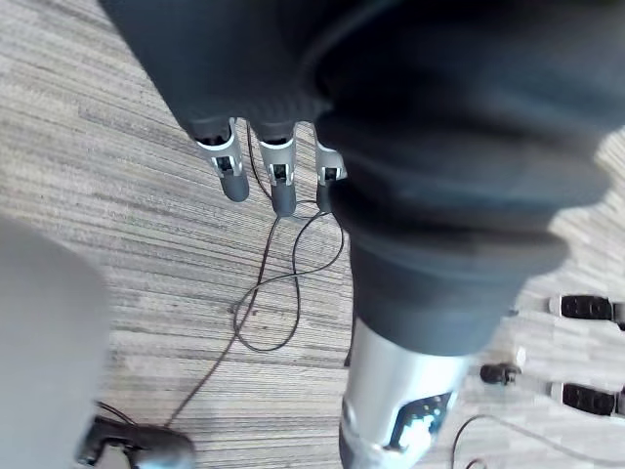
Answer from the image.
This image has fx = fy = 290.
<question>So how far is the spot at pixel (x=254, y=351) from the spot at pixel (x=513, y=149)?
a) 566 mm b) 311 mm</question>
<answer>a)</answer>
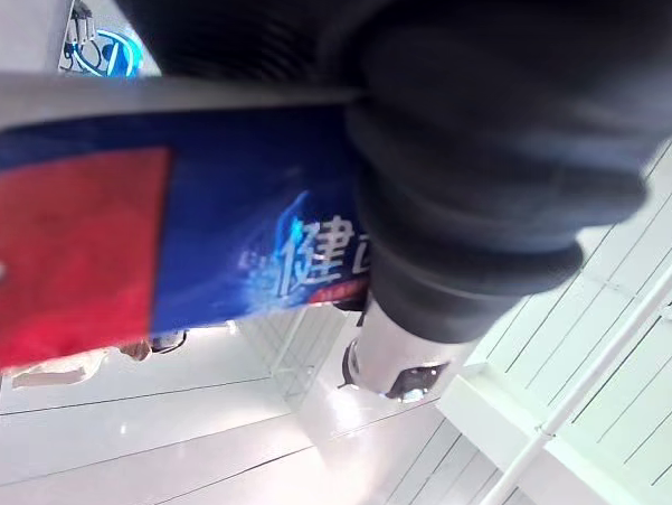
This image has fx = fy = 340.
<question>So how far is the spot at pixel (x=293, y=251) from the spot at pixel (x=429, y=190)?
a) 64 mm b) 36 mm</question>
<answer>b)</answer>
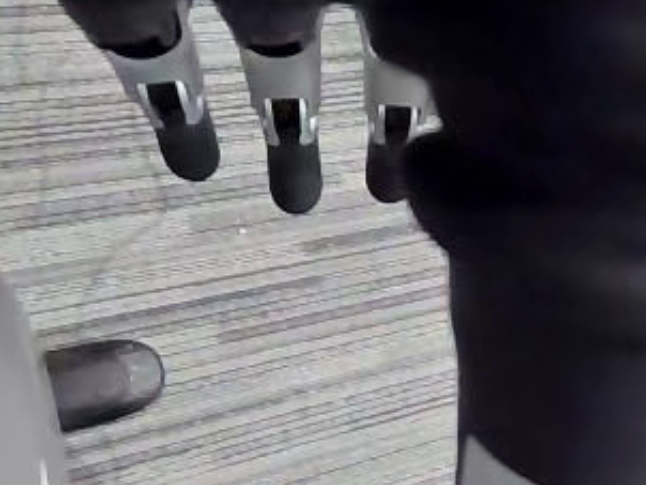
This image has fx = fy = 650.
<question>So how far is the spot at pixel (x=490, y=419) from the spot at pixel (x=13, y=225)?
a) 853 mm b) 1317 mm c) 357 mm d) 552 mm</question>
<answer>d)</answer>
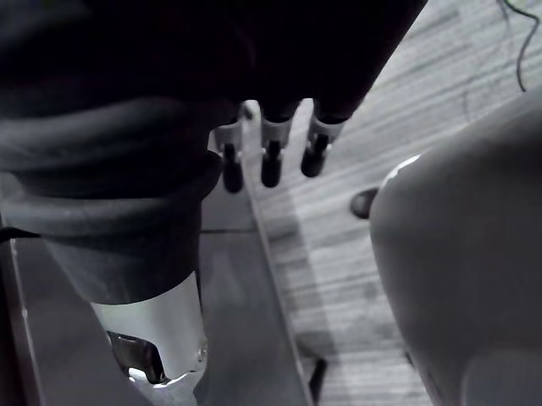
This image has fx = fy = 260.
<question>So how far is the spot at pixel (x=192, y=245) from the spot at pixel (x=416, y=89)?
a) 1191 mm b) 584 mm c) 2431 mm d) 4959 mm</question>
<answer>b)</answer>
